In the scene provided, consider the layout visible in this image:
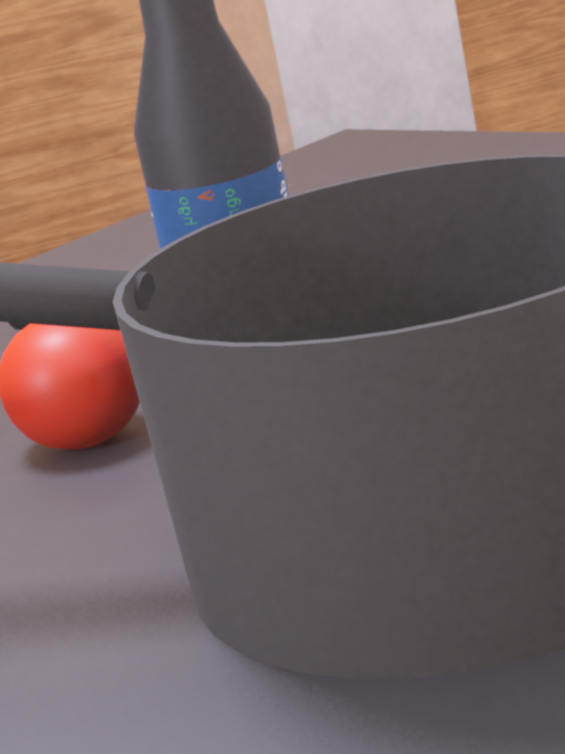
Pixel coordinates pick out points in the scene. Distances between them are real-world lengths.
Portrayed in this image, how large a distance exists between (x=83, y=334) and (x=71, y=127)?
2.460 meters

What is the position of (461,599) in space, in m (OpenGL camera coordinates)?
(0.055, -0.069, -0.552)

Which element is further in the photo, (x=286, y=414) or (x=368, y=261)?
(x=368, y=261)

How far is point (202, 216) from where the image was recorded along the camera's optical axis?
2.472 feet

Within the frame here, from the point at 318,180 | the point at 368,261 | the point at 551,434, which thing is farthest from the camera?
the point at 318,180

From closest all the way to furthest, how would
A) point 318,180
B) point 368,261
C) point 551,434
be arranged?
point 551,434 < point 368,261 < point 318,180

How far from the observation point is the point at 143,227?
47.02 inches

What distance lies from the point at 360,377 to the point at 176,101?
0.828 feet

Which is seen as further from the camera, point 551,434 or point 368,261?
point 368,261

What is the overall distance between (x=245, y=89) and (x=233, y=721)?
0.974ft

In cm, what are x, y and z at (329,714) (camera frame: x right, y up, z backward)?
(1.4, -10.4, -55.3)

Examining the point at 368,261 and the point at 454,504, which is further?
the point at 368,261

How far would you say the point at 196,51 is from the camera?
2.434ft

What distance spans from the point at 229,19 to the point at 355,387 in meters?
2.447

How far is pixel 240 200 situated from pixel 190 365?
0.210 meters

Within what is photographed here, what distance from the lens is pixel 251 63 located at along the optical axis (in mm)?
2906

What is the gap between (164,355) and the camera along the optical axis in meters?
0.565

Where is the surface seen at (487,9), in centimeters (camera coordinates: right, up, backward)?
(38.6, 69.2, -337.3)

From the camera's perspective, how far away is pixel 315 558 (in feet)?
1.832

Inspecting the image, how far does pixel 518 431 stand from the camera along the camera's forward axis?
535mm

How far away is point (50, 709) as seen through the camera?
592 mm

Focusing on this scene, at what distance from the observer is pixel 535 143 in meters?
1.193

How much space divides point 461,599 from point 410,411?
2.54 inches
